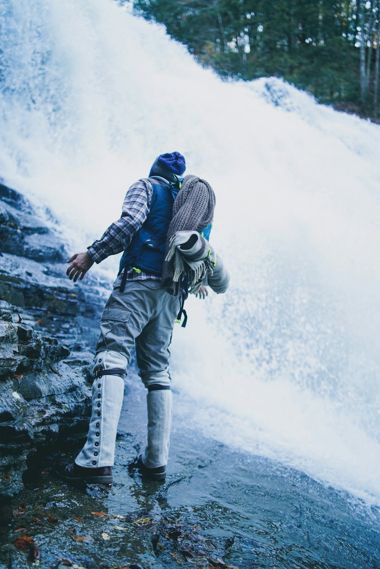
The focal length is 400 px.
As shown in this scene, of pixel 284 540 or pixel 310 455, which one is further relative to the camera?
pixel 310 455

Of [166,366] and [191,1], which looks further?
[191,1]

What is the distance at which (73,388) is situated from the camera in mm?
2740

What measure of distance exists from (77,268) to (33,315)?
257 centimetres

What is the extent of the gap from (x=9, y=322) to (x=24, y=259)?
335 centimetres

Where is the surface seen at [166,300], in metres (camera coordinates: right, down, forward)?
(-0.15, 0.10, 2.55)

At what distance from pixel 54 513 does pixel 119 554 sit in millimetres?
402

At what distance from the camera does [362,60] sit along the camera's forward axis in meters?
18.0

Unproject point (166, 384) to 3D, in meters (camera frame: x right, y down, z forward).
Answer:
(-0.15, 0.66, 2.62)

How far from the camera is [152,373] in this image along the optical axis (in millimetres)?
2593

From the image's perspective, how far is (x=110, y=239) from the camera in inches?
91.5

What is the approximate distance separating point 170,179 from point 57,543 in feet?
6.79

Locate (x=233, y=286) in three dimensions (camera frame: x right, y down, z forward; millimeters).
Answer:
(707, 41, 6507)

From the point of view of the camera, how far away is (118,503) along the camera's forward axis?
2.06m

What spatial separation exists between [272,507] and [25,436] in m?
1.51

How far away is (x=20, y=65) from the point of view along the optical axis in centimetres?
1325

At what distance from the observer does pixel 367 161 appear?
11.9 metres

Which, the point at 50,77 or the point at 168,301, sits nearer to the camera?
the point at 168,301

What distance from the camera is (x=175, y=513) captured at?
2086 mm

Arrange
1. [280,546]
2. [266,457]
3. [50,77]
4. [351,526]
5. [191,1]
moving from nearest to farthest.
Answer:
[280,546] < [351,526] < [266,457] < [50,77] < [191,1]

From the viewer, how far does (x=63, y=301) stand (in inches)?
197

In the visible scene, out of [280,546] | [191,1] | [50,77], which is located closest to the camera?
[280,546]

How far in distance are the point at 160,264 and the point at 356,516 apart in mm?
2027
